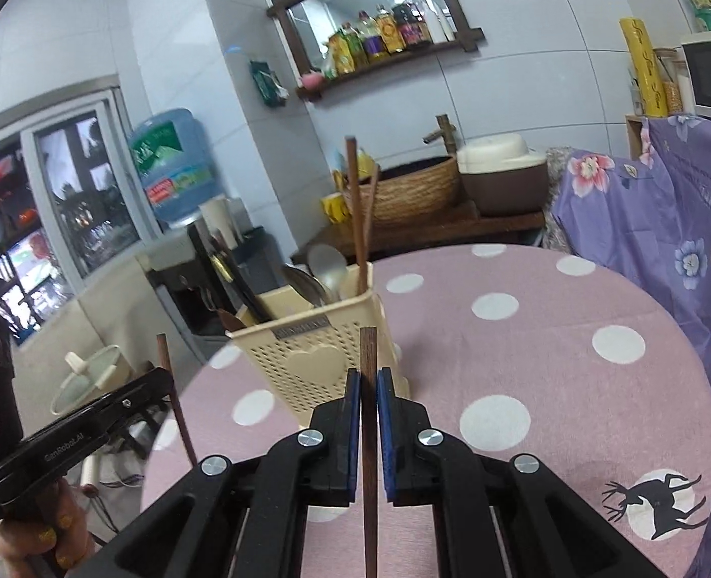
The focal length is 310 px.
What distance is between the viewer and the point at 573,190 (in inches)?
23.51

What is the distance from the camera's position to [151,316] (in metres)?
1.000

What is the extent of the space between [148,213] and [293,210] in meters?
0.629

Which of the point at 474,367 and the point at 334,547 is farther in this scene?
the point at 474,367

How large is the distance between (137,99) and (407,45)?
112.7cm

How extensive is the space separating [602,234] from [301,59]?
4.159 feet

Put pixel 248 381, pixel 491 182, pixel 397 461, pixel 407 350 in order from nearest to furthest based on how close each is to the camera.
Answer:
pixel 397 461, pixel 407 350, pixel 248 381, pixel 491 182

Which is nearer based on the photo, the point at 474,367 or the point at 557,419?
the point at 557,419

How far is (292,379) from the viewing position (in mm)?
293

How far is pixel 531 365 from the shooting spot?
0.985 ft

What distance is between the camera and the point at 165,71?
85.5 cm

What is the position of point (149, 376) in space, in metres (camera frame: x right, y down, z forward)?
(-0.129, 0.053, 0.158)

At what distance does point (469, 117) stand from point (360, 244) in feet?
3.448

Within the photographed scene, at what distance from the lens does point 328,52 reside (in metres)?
0.946

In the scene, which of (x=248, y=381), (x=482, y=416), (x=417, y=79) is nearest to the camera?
(x=482, y=416)

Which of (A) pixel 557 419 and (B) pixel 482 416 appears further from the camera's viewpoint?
(B) pixel 482 416

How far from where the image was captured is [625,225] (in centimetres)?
51.0

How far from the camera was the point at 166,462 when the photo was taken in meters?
0.343

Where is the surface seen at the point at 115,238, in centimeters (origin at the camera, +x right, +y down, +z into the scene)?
(-95.0, -20.4, 94.8)

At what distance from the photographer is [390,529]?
0.201 meters

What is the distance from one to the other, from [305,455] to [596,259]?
76.0 centimetres

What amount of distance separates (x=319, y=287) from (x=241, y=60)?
1.062m

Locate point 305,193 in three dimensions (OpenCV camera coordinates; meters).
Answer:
(-0.194, -0.365, 1.142)
